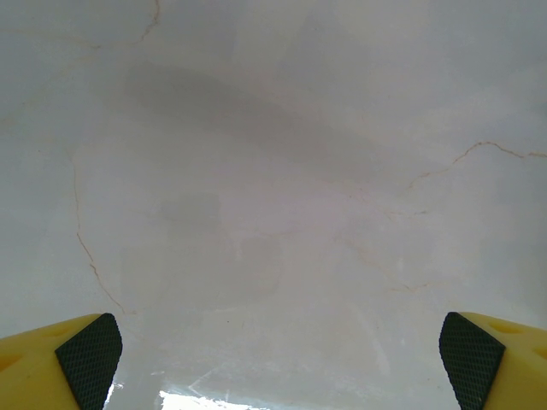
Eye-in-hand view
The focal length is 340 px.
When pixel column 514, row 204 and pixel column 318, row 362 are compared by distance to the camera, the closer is pixel column 318, row 362.
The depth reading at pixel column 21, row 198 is 6.5 inches.
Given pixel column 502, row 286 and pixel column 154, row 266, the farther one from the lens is pixel column 502, row 286.
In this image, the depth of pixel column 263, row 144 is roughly 7.6 inches.
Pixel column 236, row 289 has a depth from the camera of 7.4 inches.
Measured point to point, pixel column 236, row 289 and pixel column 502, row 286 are 7.3 inches apart.
